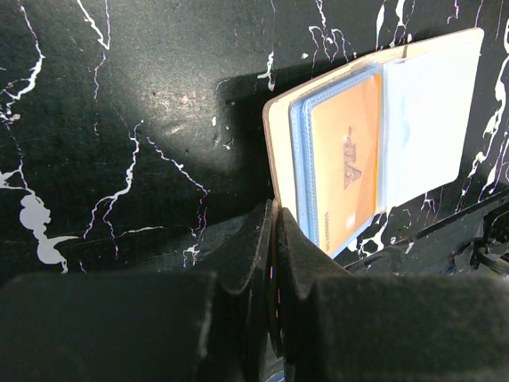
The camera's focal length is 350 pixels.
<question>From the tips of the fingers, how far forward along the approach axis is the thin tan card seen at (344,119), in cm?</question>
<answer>I'd say 3.9 centimetres.</answer>
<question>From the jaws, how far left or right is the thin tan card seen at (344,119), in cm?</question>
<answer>I'd say 3.2 centimetres to the right.</answer>
